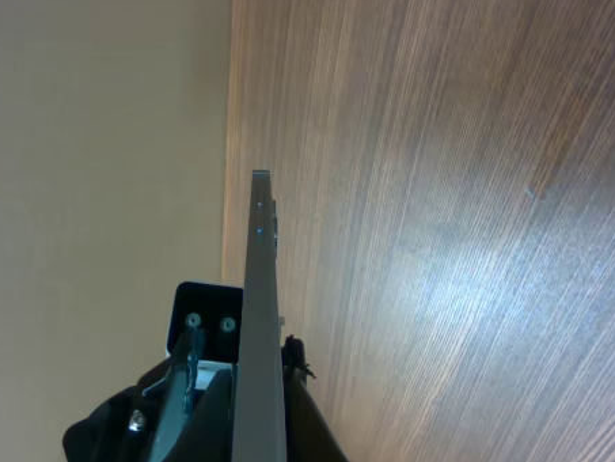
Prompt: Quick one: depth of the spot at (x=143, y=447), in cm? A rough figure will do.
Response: Roughly 17 cm from the viewpoint.

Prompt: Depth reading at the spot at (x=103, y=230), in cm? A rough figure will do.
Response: Somewhere near 52 cm.

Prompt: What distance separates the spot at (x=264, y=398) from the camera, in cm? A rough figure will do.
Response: I'd say 7 cm.

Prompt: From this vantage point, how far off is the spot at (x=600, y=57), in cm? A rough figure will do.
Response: It's about 32 cm away.

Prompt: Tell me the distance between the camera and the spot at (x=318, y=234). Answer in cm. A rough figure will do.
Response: Roughly 55 cm.

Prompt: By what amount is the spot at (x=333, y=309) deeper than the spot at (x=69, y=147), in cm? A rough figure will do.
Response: Roughly 13 cm.

